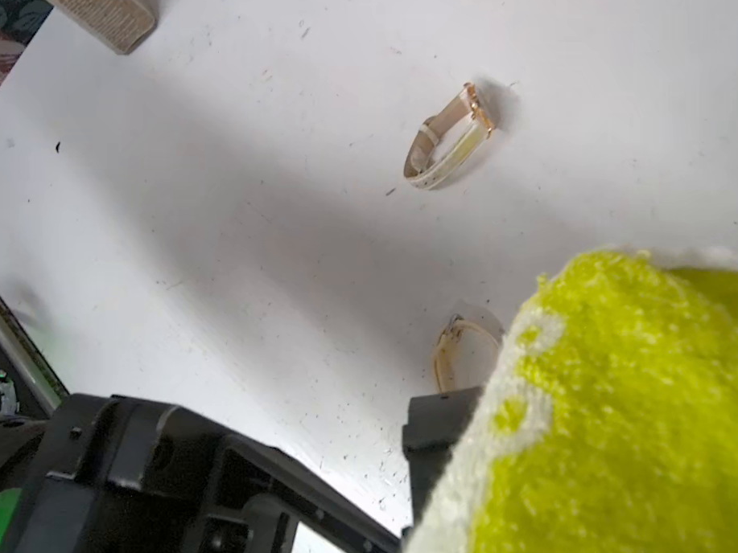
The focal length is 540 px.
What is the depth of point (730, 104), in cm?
33.3
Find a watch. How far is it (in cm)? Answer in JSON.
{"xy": [448, 134], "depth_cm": 38.3}
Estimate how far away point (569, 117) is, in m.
0.36
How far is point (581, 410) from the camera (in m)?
0.08
